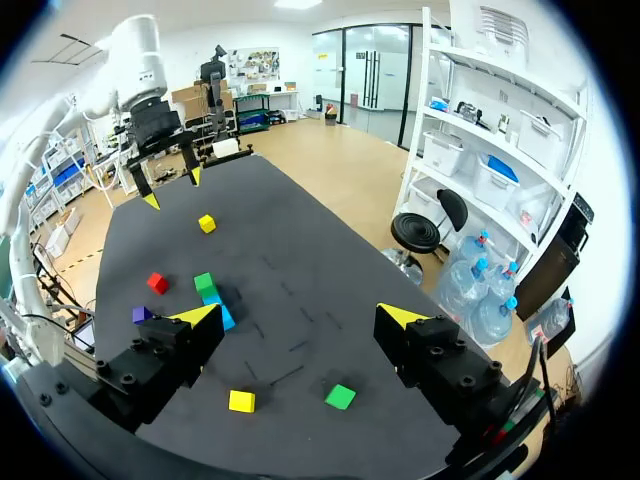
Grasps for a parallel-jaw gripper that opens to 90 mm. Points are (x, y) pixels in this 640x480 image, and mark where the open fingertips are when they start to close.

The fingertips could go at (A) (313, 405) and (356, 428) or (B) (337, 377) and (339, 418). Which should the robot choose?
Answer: B

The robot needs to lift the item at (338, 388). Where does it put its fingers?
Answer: [[323, 389], [355, 404]]

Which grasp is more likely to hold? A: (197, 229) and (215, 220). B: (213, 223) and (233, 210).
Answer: A

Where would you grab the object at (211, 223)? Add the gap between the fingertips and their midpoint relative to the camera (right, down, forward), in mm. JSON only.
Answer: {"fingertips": [[195, 233], [216, 218]], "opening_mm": 70, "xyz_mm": [-258, -19, 503]}

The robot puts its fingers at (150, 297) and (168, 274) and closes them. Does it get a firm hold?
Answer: Yes

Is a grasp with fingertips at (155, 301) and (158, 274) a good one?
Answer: Yes

